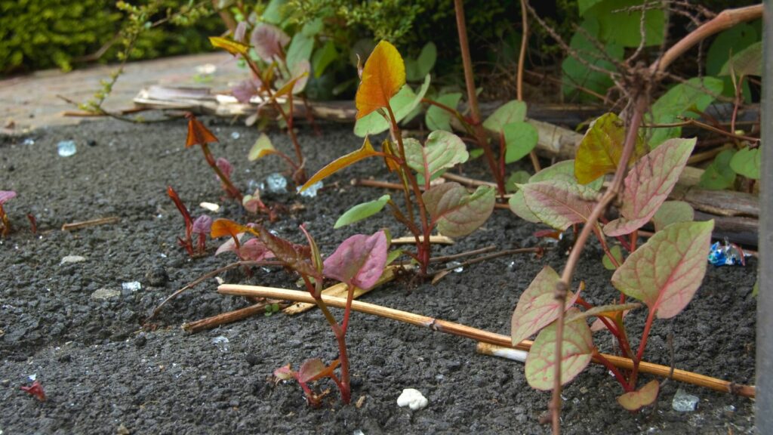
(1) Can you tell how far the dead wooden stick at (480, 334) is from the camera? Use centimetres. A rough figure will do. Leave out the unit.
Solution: 68
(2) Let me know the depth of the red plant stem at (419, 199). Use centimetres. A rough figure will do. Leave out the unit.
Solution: 75
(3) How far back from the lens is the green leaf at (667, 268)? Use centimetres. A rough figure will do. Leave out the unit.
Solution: 59
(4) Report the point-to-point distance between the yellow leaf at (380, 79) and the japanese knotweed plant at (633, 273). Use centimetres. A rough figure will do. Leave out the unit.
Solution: 19
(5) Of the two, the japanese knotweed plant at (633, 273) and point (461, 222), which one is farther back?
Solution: point (461, 222)
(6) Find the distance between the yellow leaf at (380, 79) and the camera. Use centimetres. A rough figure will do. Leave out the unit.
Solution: 67
